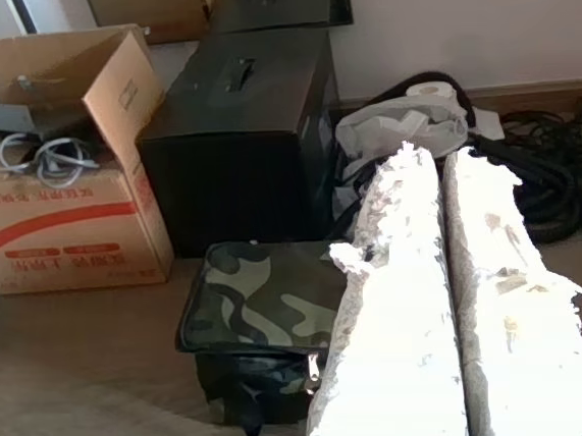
I need to know which is nearer the camera, pixel (451, 131) or pixel (196, 294). Answer: Pixel (196, 294).
Camera distance of pixel (159, 268)? A rough figure will do. Answer: 1.13 m.
pixel (352, 5) further than 3 m from cam Answer: No.
Which is nearer to the camera, would you say: pixel (22, 112) or pixel (426, 30)? Answer: Pixel (22, 112).
